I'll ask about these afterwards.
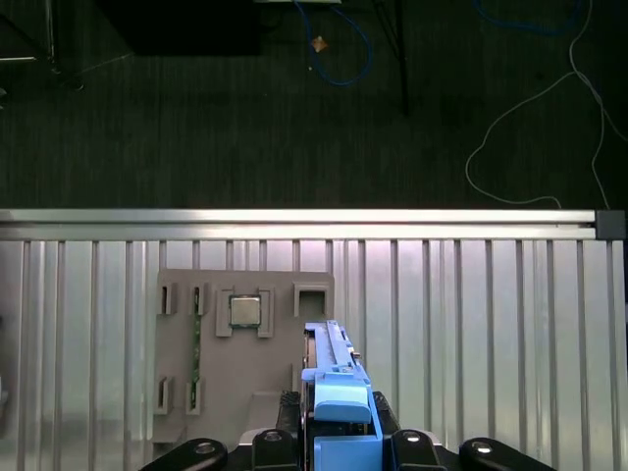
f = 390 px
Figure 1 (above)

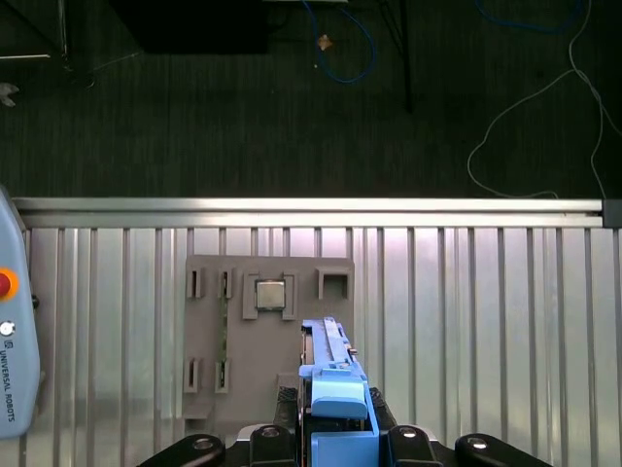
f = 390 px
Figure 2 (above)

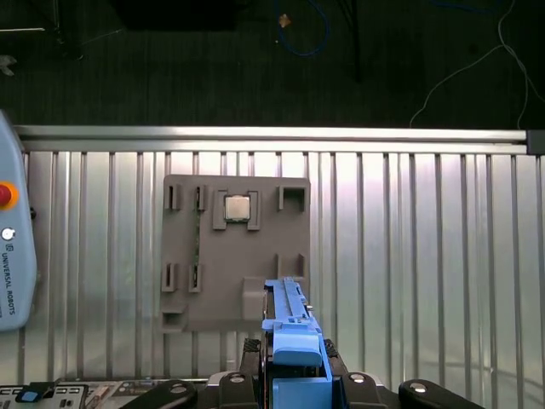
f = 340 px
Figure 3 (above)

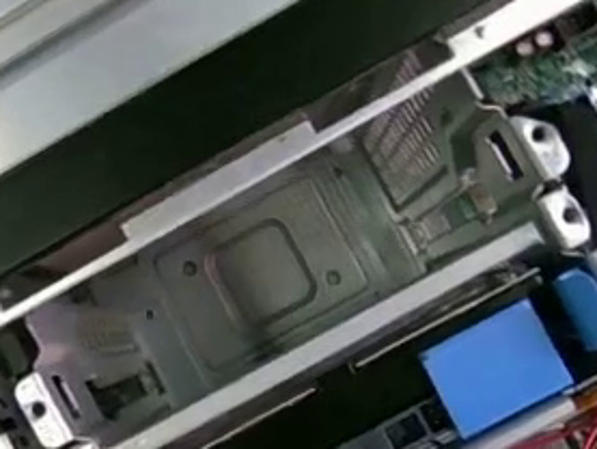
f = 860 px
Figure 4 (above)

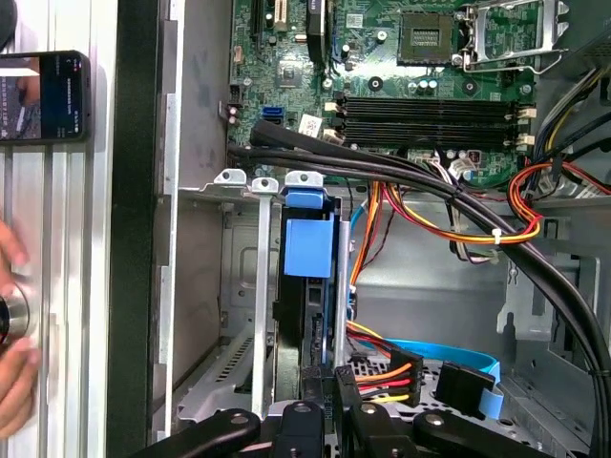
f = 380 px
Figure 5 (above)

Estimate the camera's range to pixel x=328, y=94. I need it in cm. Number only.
31.0
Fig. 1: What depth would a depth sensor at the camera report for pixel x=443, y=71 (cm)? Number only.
133.2
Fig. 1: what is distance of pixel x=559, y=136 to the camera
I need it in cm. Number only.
134.8
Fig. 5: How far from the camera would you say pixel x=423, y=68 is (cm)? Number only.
30.4
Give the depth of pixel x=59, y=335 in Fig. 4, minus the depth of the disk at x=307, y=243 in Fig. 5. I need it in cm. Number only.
3.5
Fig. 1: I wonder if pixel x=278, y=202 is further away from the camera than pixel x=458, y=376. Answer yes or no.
yes
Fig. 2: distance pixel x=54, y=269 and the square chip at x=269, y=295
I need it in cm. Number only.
26.6
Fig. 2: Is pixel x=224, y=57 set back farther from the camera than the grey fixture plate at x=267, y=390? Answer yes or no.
yes
